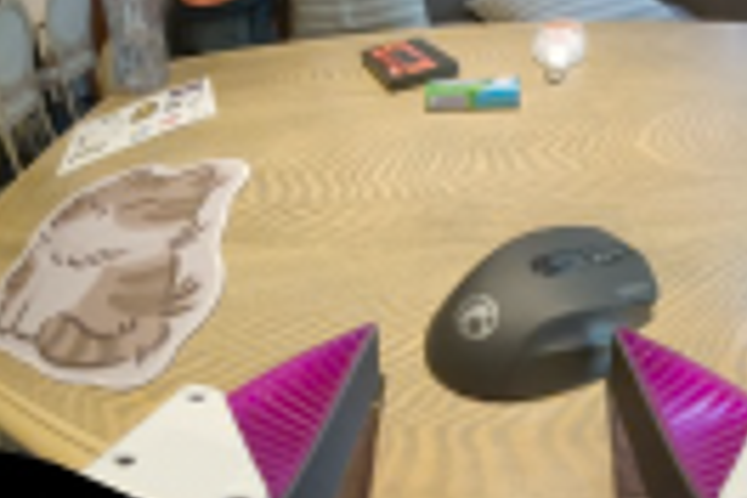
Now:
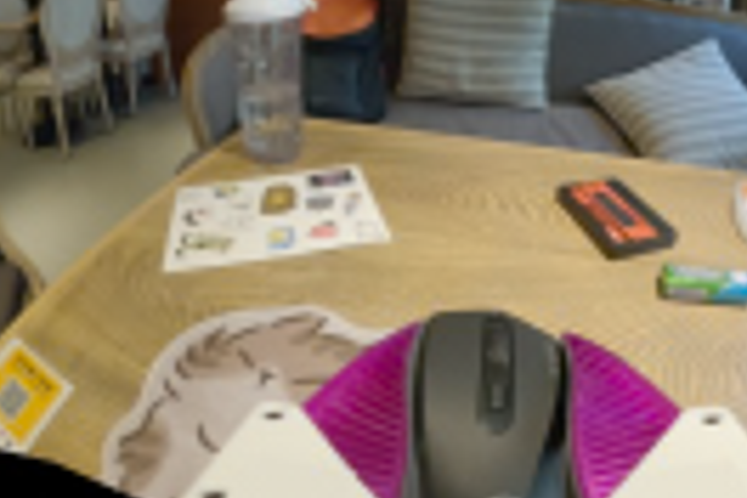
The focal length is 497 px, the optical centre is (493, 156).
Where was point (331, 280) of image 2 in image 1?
[164, 147]
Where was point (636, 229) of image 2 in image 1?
[417, 64]
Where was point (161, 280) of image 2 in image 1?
[55, 181]
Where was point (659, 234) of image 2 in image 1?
[439, 66]
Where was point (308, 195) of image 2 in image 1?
[166, 103]
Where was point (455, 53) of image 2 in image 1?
out of view
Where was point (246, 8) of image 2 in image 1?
out of view
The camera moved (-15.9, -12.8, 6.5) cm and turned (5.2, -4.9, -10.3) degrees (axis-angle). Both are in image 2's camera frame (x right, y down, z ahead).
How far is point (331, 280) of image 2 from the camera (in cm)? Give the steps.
Same point in image 1: (164, 147)
Lens distortion: too large to triangulate
Estimated depth ≈ 38.6 cm
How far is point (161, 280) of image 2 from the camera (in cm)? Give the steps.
Same point in image 1: (55, 181)
Lens distortion: too large to triangulate
Estimated depth ≈ 35.0 cm
